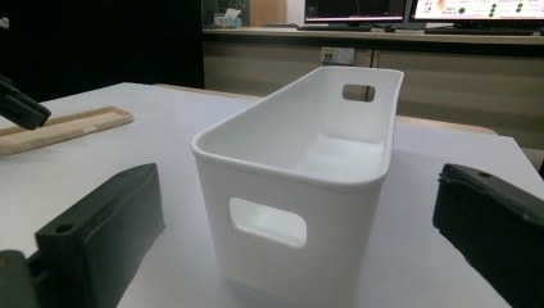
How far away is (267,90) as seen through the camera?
172.5 cm

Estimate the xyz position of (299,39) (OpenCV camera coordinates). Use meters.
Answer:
(0.123, -0.492, 1.187)

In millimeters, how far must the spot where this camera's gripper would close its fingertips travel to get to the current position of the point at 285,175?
6

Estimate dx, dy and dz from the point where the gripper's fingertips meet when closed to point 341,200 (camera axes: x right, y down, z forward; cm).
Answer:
(2.0, 1.1, 0.1)

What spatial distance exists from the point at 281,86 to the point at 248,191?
1601mm

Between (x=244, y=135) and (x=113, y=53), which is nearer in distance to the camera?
(x=244, y=135)

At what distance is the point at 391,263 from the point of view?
20.4 centimetres

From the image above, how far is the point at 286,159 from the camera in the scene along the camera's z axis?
288 mm

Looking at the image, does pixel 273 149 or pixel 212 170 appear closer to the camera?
pixel 212 170

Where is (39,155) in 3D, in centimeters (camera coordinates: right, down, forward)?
(-28.9, 0.2, 34.4)

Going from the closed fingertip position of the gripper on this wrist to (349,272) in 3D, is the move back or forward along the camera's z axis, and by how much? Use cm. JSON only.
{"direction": "forward", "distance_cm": 2.2}

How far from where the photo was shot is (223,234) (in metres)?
0.158

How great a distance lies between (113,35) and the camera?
1.474m

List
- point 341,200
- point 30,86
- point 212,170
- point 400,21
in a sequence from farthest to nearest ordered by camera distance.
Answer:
point 400,21 > point 30,86 > point 212,170 > point 341,200

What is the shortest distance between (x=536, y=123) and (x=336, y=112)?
4.632 ft

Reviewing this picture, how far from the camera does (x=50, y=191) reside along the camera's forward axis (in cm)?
27.6

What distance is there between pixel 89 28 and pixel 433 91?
5.667 ft

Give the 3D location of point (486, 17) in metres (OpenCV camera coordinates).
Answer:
(1.074, -0.681, 1.374)

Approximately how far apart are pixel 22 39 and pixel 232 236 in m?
1.505

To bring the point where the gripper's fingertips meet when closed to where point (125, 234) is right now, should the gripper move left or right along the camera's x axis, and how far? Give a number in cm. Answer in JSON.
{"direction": "left", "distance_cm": 4.5}

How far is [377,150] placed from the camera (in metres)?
0.350

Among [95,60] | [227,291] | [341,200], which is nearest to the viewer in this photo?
[341,200]

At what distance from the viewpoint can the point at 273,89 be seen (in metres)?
1.702

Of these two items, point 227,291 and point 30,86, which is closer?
point 227,291

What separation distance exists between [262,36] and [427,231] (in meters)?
1.190

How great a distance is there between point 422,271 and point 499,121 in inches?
58.53

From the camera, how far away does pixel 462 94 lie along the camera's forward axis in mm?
1317
